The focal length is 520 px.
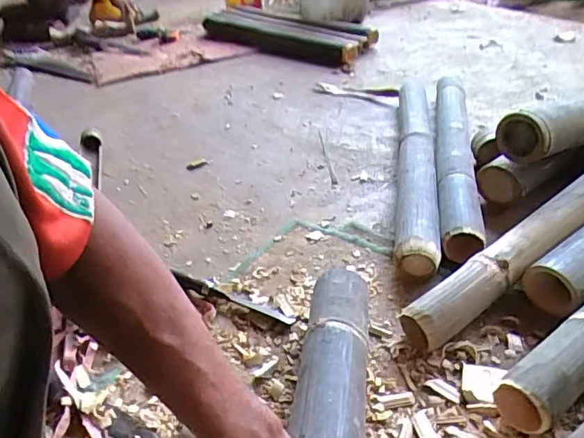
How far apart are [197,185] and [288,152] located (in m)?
0.207

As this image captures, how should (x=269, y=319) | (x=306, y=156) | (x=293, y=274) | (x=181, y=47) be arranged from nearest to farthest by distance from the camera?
(x=269, y=319) → (x=293, y=274) → (x=306, y=156) → (x=181, y=47)

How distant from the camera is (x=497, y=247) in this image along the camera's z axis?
2.246 ft

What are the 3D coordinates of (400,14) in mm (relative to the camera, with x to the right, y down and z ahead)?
(361, -677, 1733)

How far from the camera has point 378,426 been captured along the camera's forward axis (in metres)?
0.555

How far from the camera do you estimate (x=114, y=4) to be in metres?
1.856

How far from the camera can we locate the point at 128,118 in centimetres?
126.9

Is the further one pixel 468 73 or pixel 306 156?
pixel 468 73

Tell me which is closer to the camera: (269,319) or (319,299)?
(319,299)

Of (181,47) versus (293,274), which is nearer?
(293,274)

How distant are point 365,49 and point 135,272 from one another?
51.98 inches

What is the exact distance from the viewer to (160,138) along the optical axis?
46.19 inches

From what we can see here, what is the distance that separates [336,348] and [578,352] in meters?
0.245

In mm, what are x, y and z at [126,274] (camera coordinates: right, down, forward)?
(-115, 39, 364)

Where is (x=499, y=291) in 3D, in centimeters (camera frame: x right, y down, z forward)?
(25.7, 9.0, 64.6)

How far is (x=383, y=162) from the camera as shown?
1.023 m

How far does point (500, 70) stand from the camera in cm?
132.1

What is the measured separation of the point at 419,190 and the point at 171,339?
0.550m

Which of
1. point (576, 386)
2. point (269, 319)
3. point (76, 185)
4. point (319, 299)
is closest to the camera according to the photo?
point (76, 185)

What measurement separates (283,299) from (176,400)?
0.354 metres

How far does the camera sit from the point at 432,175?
0.860 meters

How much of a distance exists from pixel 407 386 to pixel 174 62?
49.57 inches

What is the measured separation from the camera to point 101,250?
0.362 meters
